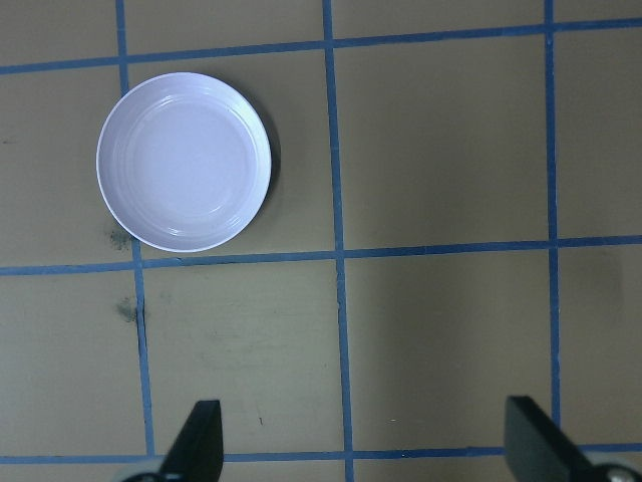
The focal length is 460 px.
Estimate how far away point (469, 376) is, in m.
0.535
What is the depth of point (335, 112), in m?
0.529
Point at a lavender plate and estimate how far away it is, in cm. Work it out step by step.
Location: (184, 161)
Edge pixels: (183, 72), (183, 252)
Apparent size = 252 − 72 = 180 px
Physical size ≈ 19.9 cm
Depth = focal length × physical size ÷ apparent size = 460 × 19.9 ÷ 180 = 50.9 cm
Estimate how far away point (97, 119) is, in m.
0.546
